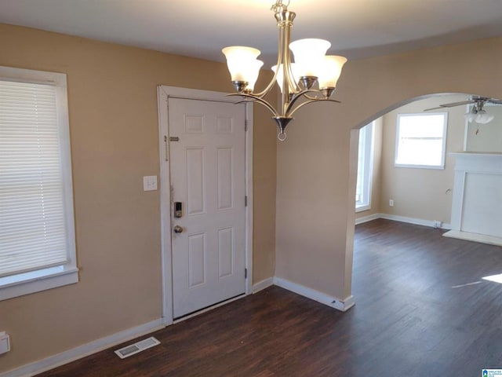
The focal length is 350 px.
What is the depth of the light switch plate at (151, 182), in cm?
287.9
